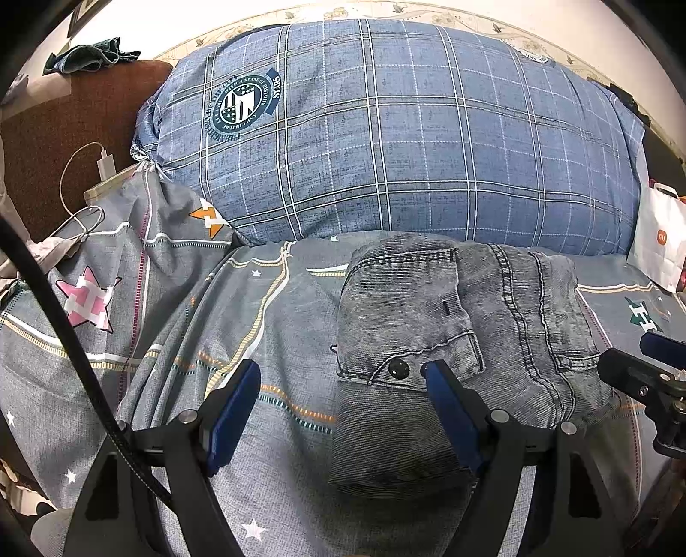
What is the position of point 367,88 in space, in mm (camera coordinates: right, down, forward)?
(44, -355, 357)

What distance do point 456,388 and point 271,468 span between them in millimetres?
153

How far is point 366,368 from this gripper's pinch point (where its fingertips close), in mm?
44

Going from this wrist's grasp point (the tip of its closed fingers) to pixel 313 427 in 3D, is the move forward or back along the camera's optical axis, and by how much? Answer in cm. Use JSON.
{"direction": "forward", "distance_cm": 5.5}

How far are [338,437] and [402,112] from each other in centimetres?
46.8

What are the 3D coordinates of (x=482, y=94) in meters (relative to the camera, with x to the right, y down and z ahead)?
(0.261, -0.370, 0.332)

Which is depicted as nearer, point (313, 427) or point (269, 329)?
point (313, 427)

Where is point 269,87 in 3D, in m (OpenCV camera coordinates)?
(-0.135, -0.379, 0.364)

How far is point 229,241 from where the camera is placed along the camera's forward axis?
455mm

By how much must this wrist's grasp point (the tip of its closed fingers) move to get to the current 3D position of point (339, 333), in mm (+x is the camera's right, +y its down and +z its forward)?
(-1, -5, 66)

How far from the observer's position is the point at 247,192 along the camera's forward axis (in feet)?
1.413

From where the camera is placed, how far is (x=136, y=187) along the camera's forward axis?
36.6 cm

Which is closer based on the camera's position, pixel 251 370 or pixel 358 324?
pixel 251 370

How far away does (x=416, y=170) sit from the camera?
1.307 ft

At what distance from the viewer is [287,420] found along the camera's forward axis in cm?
18.8

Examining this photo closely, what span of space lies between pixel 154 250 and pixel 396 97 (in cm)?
46.6

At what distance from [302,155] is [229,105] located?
0.194 meters

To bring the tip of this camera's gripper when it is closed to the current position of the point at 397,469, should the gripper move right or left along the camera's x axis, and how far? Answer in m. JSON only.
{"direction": "right", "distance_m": 0.030}

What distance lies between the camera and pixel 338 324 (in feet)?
0.674

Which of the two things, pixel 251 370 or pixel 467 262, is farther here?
pixel 467 262

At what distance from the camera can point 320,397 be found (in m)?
0.204

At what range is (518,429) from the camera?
2.49 inches

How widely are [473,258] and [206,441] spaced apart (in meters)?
0.229

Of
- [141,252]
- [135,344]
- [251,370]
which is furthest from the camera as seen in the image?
[141,252]

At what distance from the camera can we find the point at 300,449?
17.1 centimetres

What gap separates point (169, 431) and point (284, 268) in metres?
0.312

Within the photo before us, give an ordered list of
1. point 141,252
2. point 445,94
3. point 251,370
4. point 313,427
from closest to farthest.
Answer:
1. point 251,370
2. point 313,427
3. point 141,252
4. point 445,94
